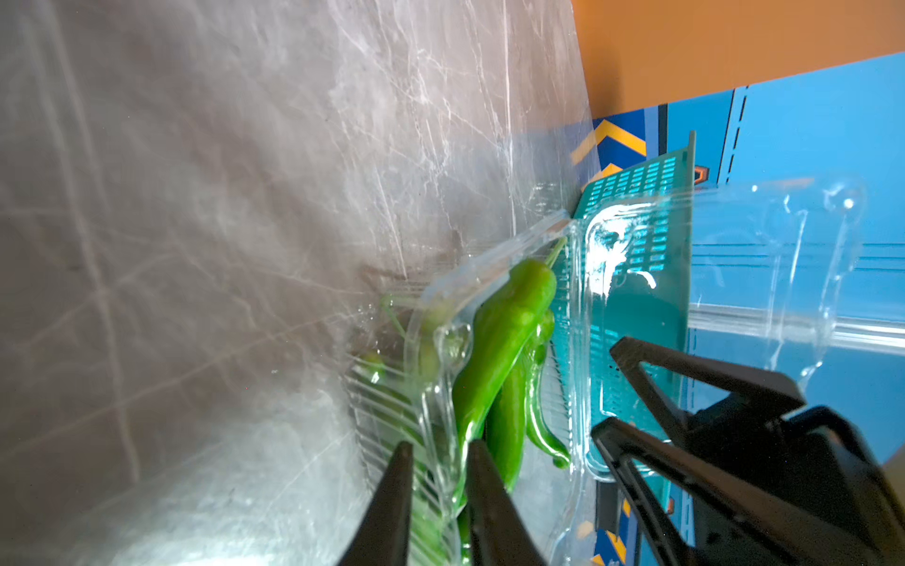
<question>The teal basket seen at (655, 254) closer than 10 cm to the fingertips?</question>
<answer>no</answer>
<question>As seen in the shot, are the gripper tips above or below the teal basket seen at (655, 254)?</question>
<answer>below</answer>
